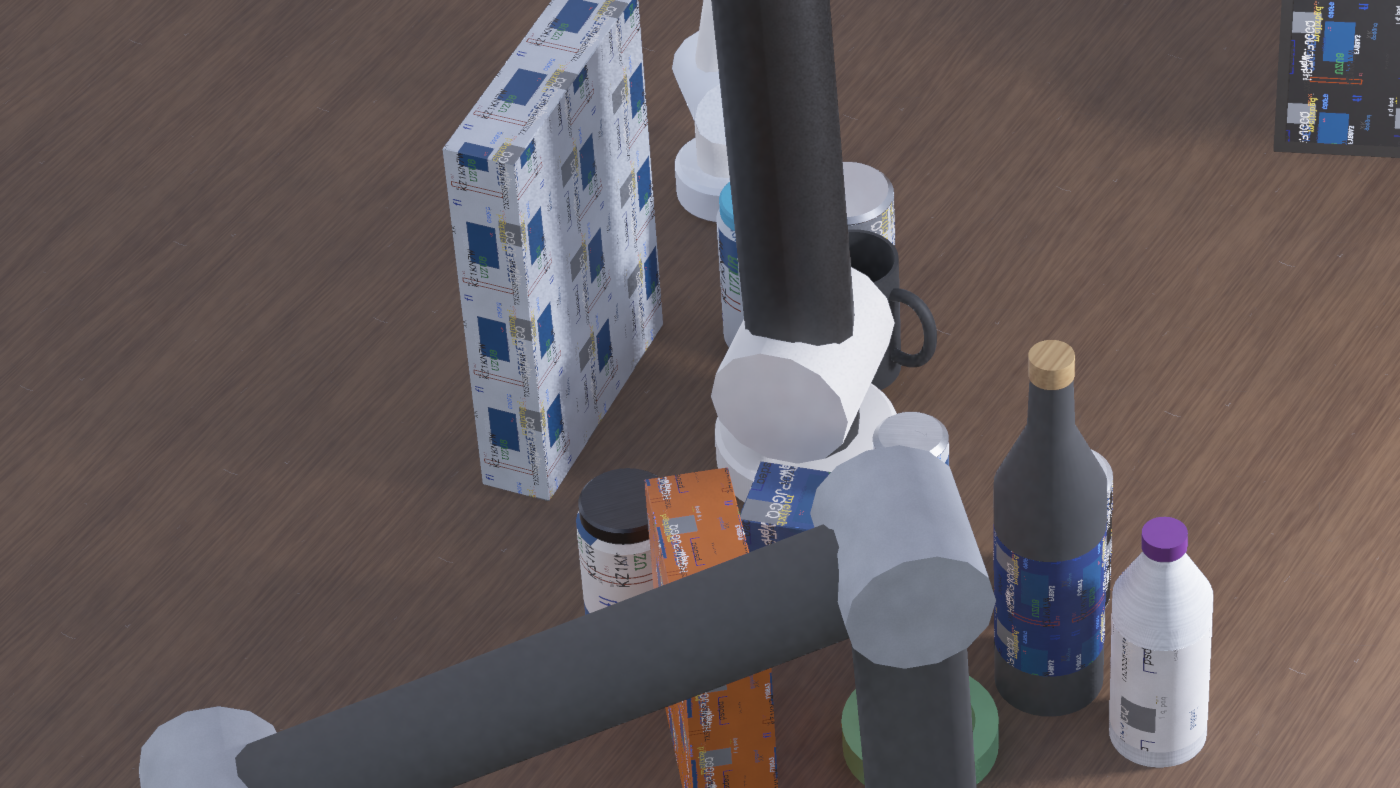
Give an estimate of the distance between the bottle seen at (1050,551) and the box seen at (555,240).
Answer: 0.44m
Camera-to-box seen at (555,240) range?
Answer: 2.89m
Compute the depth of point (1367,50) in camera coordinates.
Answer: 3.02m
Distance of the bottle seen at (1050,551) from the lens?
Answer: 2.71m
